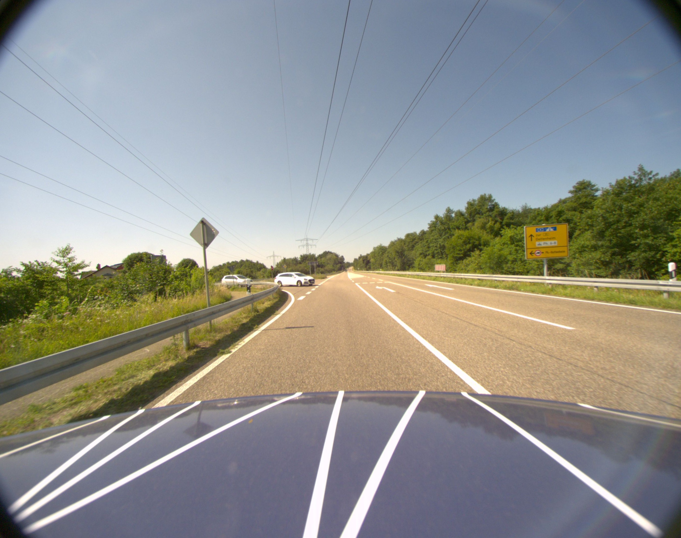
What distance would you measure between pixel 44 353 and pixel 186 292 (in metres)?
10.8

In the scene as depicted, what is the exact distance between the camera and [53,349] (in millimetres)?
5726

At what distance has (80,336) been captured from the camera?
6.34m

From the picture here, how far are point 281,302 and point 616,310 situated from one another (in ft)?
41.5

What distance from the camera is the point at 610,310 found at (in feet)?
24.5

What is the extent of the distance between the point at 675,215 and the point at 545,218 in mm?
28811

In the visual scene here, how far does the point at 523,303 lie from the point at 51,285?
25.4 meters

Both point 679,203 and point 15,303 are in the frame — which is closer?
point 15,303

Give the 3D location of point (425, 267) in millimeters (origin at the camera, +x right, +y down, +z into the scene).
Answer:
(15580, -799, 44748)

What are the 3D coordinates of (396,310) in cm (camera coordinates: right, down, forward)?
(211, 150, 923)

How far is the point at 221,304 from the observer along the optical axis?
566 inches

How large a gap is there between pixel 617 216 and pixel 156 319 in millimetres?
27752

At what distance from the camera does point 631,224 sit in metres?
15.9

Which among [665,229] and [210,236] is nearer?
[210,236]

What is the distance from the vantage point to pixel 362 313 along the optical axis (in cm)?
894

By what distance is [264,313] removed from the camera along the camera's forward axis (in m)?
9.13

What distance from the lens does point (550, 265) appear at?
24505mm

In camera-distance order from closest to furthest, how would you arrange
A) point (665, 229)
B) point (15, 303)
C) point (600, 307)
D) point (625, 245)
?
1. point (600, 307)
2. point (15, 303)
3. point (665, 229)
4. point (625, 245)

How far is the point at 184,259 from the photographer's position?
61.6 meters

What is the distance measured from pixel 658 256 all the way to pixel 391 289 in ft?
55.7

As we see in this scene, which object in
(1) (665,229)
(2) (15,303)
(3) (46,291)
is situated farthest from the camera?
(3) (46,291)

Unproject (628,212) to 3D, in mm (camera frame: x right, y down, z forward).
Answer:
(19574, -4037, 16341)

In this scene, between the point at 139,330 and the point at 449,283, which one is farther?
the point at 449,283
